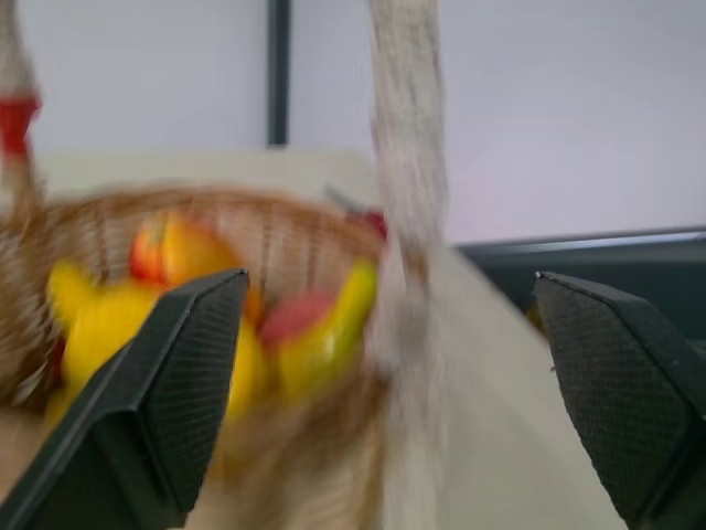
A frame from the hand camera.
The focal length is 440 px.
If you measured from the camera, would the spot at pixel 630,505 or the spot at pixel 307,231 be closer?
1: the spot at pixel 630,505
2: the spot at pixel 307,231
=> 1
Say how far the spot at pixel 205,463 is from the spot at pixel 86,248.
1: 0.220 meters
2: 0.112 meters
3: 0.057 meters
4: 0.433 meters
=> 1
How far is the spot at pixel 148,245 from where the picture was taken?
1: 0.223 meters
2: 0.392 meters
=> 1
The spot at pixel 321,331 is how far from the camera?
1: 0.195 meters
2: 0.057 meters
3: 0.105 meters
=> 1
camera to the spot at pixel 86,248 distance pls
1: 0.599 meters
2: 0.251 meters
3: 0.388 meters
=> 2
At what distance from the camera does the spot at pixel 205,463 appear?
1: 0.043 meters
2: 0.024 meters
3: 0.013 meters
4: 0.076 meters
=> 4
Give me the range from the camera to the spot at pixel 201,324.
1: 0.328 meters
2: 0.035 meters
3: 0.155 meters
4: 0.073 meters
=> 4
